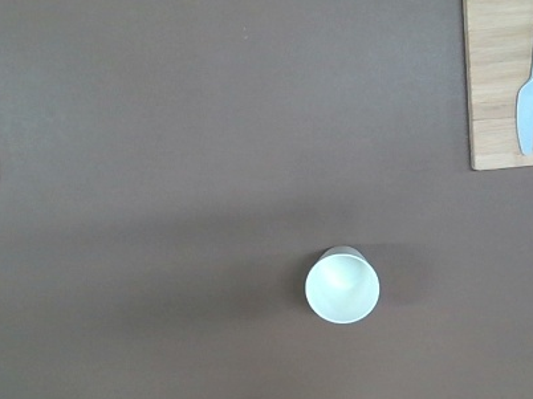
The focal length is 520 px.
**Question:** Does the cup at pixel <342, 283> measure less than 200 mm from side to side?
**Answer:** yes

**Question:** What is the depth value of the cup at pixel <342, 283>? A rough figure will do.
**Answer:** around 56 cm

